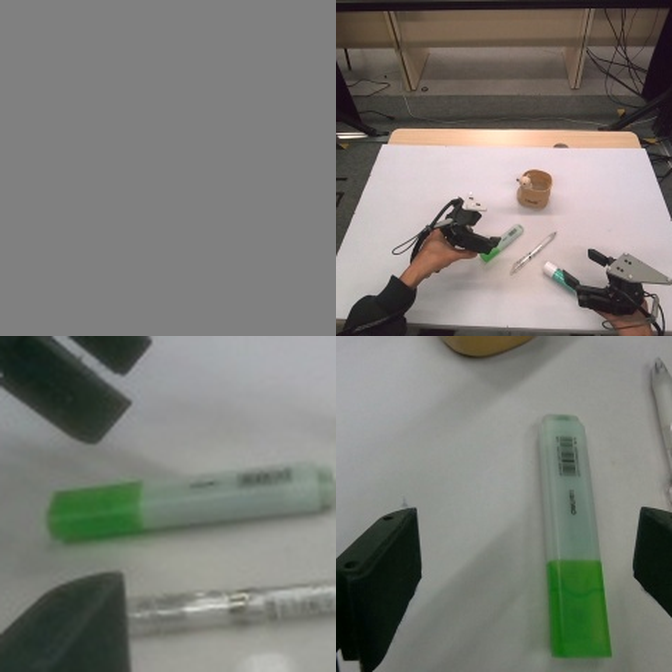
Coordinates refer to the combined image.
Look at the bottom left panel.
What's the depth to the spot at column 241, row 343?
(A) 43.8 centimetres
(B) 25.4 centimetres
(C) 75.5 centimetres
(A) 43.8 centimetres
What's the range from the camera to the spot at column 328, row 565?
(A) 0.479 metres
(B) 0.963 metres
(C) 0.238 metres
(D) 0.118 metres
(C) 0.238 metres
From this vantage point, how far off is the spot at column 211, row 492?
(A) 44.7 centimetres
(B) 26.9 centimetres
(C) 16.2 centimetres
(B) 26.9 centimetres
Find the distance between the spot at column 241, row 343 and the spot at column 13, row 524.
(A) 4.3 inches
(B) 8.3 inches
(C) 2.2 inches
(B) 8.3 inches
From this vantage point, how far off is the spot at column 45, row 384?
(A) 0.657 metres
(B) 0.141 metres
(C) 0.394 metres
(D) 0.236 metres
(D) 0.236 metres
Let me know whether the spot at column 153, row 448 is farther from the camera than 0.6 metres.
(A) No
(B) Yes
(A) No
